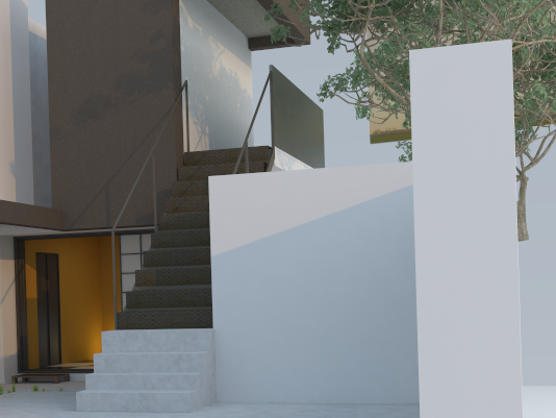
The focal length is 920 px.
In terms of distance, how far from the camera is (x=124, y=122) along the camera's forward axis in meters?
11.8

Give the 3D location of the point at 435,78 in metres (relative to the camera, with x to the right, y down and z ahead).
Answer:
(0.77, -0.63, 4.65)

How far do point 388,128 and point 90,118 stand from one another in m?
12.6

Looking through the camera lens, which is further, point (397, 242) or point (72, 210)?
point (72, 210)

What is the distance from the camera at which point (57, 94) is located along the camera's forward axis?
12050 mm

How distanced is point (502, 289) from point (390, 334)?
4.19 meters

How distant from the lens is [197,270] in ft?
32.3

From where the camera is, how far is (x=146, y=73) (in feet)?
38.6

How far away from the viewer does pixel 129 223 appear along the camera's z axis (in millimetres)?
11652

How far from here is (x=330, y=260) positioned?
28.9 feet

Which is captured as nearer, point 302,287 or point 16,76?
point 302,287

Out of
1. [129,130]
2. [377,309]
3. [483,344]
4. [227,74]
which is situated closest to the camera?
[483,344]

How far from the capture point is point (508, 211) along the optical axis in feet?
14.8

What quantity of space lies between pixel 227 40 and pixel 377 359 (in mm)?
6899

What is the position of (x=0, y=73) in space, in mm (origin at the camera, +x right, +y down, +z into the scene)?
(-3854, -1875, 12818)

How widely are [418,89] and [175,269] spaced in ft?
18.7

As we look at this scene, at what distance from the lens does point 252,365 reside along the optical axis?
891 centimetres

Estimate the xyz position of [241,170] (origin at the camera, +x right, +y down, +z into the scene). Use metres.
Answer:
(-0.46, -0.47, 11.35)

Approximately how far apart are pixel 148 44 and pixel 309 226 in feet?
13.6

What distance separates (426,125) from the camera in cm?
464

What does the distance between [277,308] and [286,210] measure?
95cm

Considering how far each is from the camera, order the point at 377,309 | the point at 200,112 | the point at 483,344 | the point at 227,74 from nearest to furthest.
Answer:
1. the point at 483,344
2. the point at 377,309
3. the point at 200,112
4. the point at 227,74

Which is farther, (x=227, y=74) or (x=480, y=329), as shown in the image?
(x=227, y=74)
